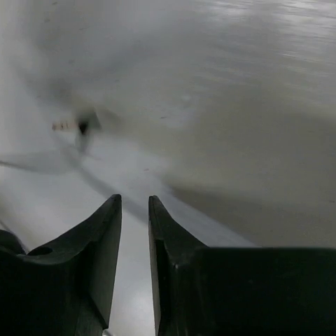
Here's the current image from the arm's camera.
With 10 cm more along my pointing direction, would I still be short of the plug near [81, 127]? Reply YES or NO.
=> NO
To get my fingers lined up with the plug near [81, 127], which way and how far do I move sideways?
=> It's 3.9 cm to the left.
